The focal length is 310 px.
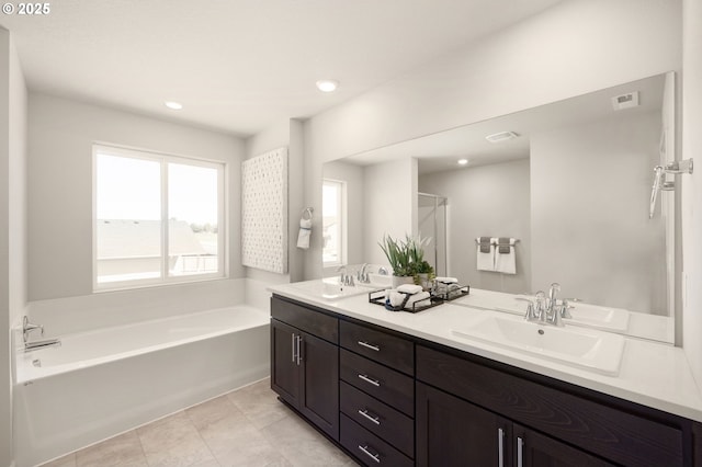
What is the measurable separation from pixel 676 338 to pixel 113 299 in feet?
12.8

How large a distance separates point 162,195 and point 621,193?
3.77 meters

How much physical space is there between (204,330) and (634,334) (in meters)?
3.55

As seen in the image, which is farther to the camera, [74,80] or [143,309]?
[143,309]

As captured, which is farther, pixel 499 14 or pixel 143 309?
pixel 143 309

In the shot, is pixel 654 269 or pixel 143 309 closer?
pixel 654 269

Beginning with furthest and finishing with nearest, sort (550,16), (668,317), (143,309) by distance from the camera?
(143,309), (550,16), (668,317)

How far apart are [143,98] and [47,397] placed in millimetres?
2281

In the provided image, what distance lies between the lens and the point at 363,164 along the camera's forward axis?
254 centimetres

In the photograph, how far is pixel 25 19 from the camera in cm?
164

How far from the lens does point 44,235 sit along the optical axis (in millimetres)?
2562

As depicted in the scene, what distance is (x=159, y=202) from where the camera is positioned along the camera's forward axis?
3.32 metres

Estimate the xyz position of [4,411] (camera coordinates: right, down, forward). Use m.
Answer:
(-1.90, 0.98, 1.70)

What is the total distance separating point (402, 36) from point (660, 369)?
6.30 ft

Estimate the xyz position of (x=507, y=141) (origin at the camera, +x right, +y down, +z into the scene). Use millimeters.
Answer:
(874, -512, 1731)

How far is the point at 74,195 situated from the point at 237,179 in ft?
5.01

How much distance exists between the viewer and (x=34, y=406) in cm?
186

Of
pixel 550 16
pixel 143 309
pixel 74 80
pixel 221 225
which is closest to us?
pixel 550 16

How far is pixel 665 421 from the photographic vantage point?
85 cm

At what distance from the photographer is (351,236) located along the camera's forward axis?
2.65 metres

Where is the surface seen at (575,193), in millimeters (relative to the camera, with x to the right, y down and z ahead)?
(1076, -192, 1485)

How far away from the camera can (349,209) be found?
266 cm

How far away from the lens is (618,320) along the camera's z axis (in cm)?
137
